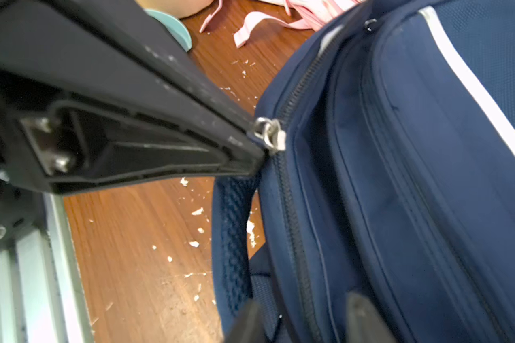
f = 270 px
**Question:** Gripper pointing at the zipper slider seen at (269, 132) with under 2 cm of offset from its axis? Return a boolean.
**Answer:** False

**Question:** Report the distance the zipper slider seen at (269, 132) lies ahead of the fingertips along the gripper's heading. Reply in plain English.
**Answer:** Close to 3.7 cm.

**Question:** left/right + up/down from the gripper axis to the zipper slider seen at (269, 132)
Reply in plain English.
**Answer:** It's 0.6 cm left and 4.7 cm up in the gripper's frame.

